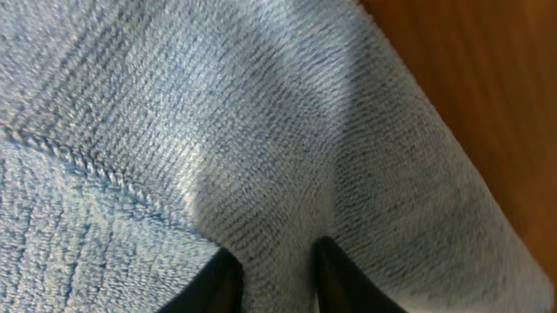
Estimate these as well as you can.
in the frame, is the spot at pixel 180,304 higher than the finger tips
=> No.
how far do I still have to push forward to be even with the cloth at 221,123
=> About 0.3 inches.
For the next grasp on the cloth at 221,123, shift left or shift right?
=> Hmm, left.
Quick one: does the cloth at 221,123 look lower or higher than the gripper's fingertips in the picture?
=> In the picture, the cloth at 221,123 appears higher than the gripper's fingertips.
